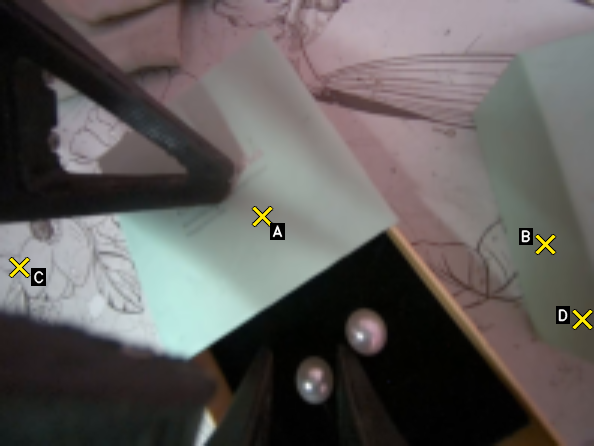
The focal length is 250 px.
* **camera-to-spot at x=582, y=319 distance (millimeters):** 71
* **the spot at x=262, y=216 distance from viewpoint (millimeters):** 91
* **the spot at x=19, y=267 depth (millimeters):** 163
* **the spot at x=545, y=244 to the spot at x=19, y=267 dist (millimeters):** 270
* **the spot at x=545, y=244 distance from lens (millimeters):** 80
